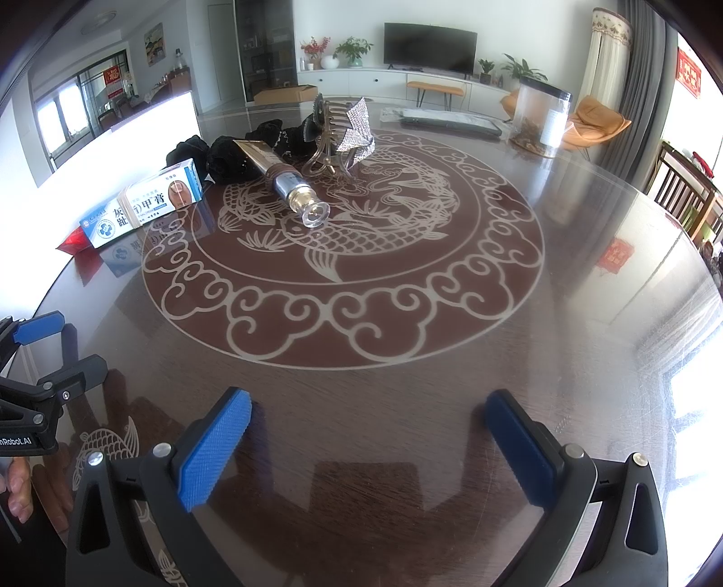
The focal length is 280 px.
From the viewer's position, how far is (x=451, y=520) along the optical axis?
0.278ft

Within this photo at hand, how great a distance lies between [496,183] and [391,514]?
0.28 metres

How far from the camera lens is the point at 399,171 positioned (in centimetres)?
23.9

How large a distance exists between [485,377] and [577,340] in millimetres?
73

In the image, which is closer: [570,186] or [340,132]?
[340,132]

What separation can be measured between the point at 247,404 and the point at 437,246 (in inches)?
5.71

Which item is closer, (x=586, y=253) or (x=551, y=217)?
(x=586, y=253)

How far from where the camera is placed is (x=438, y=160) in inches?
10.20

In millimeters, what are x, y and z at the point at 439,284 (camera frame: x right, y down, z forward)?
(42, -15, 156)

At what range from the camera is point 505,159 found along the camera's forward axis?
0.28 m

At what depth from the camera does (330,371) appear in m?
0.12

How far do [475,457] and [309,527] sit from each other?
0.07m

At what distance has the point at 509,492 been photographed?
8.9 cm

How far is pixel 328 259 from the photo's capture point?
16.7cm

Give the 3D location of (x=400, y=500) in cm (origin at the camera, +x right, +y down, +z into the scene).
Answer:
(1.3, 7.5, 9.1)

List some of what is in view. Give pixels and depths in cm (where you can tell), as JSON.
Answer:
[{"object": "tube", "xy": [285, 181], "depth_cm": 17.8}, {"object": "box", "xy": [145, 206], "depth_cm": 19.2}, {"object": "clip", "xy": [339, 136], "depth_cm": 18.1}, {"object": "black lid", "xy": [547, 88]}]

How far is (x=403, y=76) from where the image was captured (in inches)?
75.26
